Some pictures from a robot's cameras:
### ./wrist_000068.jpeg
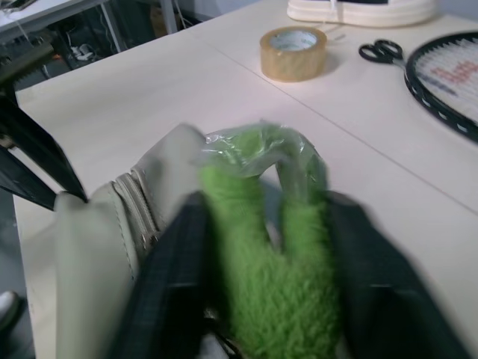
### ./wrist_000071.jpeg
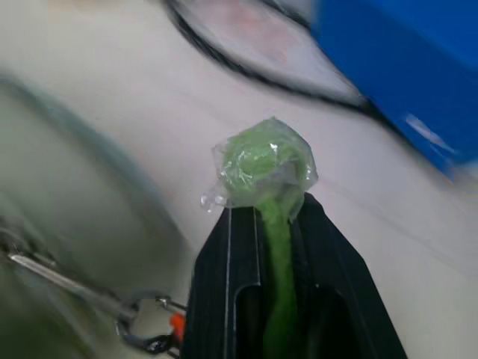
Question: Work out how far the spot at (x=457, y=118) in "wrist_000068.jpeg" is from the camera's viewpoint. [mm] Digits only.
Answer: 321

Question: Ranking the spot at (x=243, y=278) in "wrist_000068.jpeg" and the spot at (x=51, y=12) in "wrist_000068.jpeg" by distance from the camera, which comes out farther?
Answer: spot at (x=51, y=12) in "wrist_000068.jpeg"

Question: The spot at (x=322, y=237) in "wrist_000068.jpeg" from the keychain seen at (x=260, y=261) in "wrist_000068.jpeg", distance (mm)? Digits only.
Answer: 18

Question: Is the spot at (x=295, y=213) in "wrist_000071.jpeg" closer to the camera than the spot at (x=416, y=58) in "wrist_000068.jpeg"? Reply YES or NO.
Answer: YES.

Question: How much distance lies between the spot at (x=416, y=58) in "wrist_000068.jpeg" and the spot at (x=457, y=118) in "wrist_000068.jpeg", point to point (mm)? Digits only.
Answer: 150

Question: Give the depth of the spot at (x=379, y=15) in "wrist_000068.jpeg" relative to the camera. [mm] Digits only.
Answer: 536

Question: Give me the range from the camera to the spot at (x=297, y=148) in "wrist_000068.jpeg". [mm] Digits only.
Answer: 85

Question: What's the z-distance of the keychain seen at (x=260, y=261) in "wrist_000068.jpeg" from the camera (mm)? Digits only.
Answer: 68

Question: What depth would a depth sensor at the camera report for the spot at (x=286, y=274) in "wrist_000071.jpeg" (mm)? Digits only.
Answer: 65

